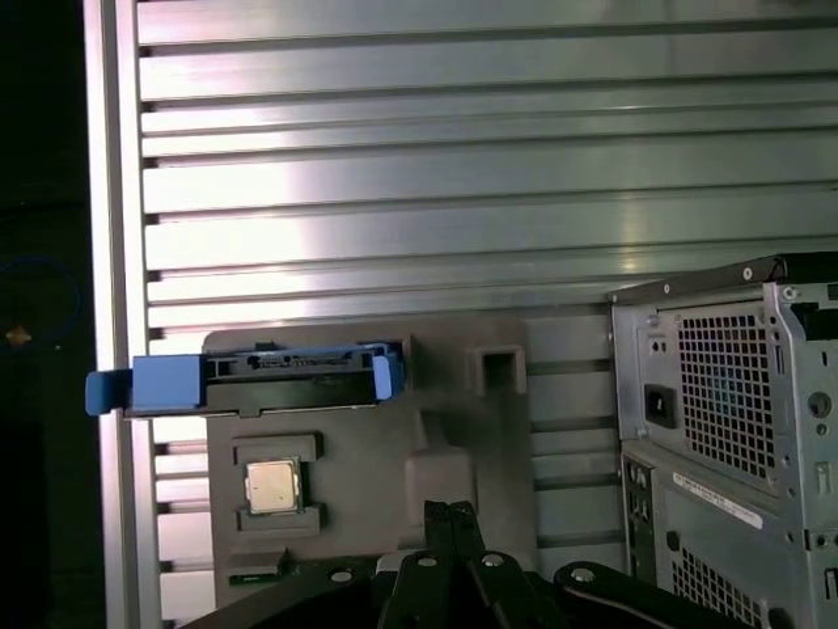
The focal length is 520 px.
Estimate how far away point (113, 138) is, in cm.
36.0
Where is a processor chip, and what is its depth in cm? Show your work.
Pixel: (271, 484)
Opposite edges: (245, 489), (299, 485)
Apparent span = sqrt((299 - 245)^2 + (489 - 485)^2) = 54 px
Real span ≈ 3.4 cm
Distance from the camera = focal length * real span / apparent span = 520 * 3.4 / 54 = 32.7 cm
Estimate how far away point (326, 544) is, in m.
0.34
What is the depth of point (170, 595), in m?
0.35
